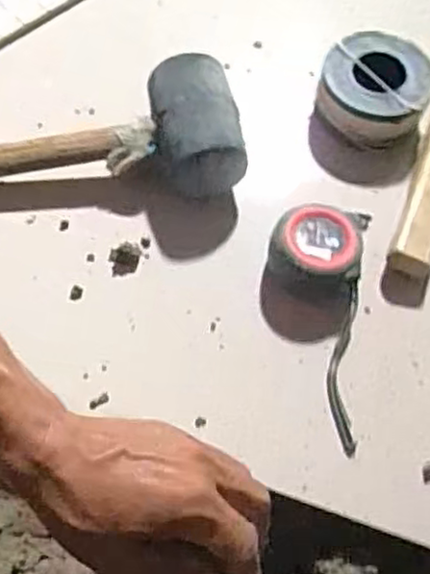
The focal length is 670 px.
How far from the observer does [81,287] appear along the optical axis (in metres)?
0.465

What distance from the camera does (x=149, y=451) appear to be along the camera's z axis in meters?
0.342

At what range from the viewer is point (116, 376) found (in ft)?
1.439

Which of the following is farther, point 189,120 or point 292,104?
point 292,104

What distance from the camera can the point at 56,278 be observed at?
0.476 m

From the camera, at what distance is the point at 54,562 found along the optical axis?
0.420m

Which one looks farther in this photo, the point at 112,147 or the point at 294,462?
the point at 112,147

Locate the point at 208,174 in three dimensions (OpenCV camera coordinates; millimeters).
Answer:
(-5, -79, 489)

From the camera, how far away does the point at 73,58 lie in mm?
650

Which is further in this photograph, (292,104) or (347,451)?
(292,104)

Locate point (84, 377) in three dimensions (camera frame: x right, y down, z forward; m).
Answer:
(-0.086, 0.060, 0.437)

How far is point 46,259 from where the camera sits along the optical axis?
48.1 cm

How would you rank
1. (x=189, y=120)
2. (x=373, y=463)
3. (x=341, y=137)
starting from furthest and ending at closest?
(x=341, y=137), (x=189, y=120), (x=373, y=463)

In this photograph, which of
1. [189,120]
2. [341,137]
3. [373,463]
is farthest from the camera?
[341,137]

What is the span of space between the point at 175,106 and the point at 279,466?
9.93 inches

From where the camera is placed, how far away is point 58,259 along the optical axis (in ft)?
1.577

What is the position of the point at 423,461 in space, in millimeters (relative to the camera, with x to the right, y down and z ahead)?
(129, 109, 417)

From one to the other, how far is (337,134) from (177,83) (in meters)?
0.132

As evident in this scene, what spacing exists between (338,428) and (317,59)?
315 millimetres

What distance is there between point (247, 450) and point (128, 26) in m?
0.418

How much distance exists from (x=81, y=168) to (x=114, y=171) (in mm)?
25

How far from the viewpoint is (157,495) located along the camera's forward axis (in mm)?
329

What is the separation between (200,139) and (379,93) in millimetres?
141
